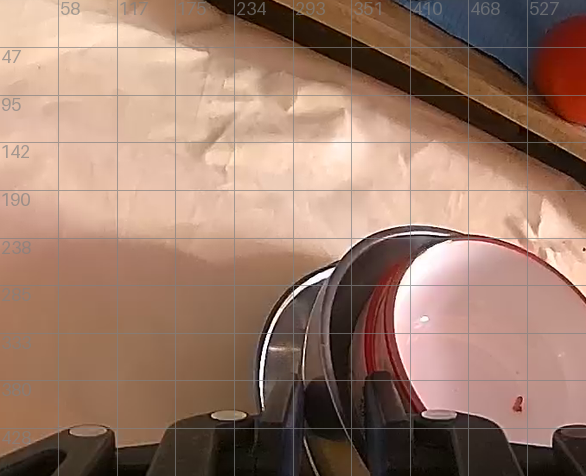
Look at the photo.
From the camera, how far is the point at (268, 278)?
26.9 cm.
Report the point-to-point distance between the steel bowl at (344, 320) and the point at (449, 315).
3.5 cm.
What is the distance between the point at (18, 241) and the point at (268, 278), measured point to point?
10.3 cm.
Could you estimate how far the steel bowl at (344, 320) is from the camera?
17.2 cm.
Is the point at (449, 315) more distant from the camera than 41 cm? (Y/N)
N.
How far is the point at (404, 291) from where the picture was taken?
17.5 cm.
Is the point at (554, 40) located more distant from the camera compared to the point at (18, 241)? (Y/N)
Y.
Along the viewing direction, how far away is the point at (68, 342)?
20.7 cm.
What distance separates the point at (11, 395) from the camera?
18.4 cm.
